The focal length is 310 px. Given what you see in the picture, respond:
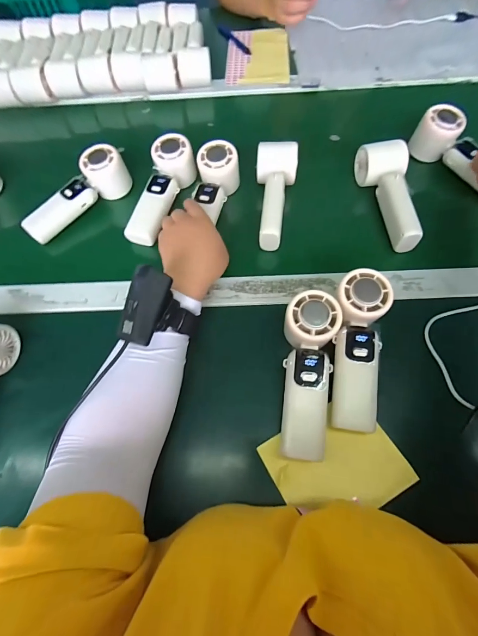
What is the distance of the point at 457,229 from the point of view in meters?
0.449

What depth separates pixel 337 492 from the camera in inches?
11.50

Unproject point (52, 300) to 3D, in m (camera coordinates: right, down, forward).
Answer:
(-0.237, -0.022, 0.398)

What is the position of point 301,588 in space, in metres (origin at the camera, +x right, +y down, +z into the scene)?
(0.037, 0.162, 0.186)

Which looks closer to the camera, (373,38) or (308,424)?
(308,424)

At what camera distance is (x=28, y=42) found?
1.961 ft

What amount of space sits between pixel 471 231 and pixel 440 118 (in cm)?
16.8

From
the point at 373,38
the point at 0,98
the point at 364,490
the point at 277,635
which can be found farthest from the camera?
the point at 373,38

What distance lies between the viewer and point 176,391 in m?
0.323

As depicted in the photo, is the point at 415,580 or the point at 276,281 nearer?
the point at 415,580

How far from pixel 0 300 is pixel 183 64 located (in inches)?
19.40

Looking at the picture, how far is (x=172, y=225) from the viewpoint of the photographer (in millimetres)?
380

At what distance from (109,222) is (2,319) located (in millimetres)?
215

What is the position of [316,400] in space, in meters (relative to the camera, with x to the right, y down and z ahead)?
(0.076, 0.081, 0.305)

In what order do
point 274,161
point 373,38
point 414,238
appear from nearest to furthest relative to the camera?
point 414,238
point 274,161
point 373,38

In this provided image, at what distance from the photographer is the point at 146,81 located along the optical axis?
551 mm

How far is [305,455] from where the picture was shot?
0.294 m

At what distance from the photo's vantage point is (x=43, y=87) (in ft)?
1.806

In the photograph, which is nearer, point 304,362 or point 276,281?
point 304,362

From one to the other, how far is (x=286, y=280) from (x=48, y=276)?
46.1 centimetres

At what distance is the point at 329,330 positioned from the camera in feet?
1.024

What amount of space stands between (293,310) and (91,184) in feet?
1.155

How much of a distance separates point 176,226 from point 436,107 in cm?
40.9
